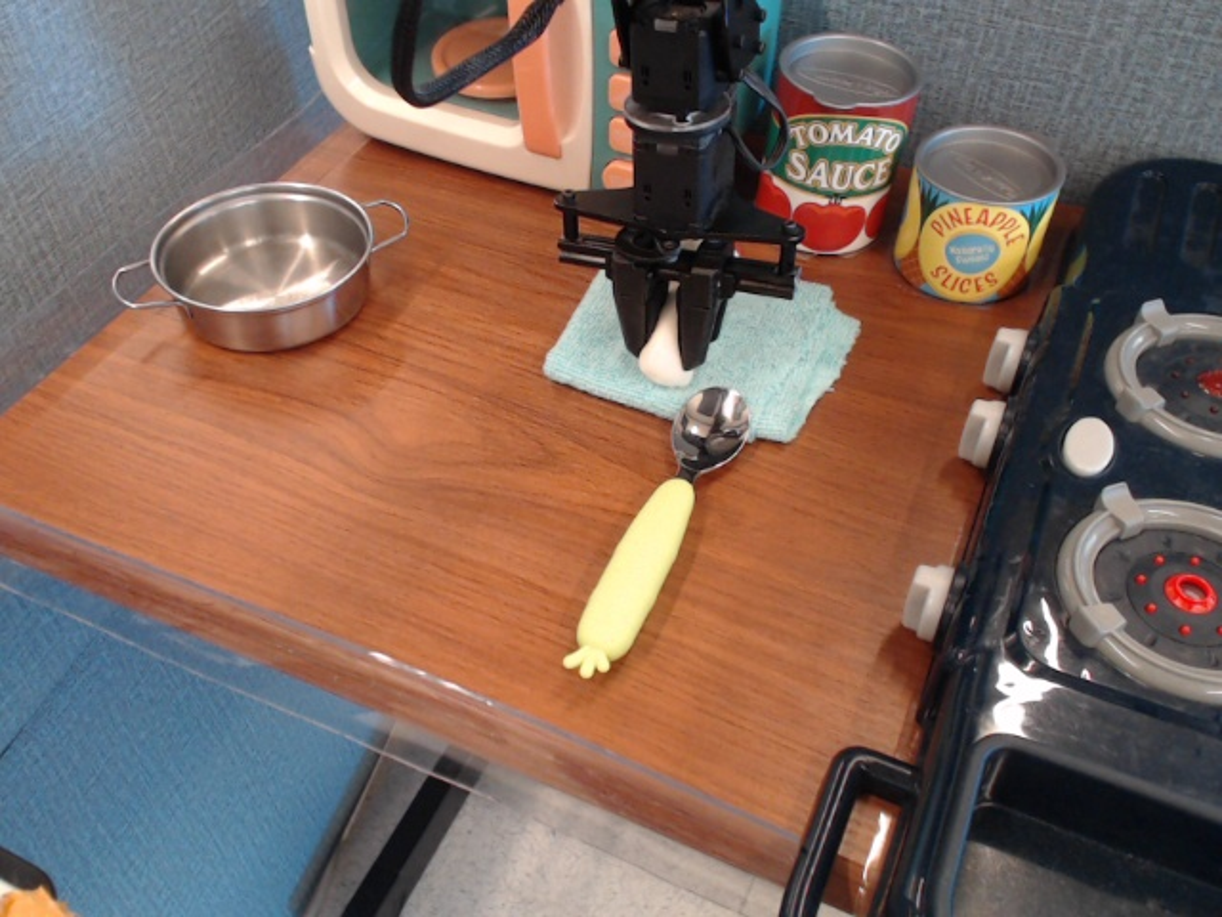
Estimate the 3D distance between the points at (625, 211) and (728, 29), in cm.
8.8
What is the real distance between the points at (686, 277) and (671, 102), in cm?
7.3
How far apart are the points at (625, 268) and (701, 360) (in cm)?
5.1
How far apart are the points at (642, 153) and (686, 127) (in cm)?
2.6
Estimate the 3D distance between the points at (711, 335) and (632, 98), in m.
0.10
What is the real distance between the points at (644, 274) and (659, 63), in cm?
8.8
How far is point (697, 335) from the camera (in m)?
0.48
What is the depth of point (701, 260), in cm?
46.1
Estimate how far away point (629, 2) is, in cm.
41.7
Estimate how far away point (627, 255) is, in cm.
46.8
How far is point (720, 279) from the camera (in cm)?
45.9
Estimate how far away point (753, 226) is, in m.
0.45
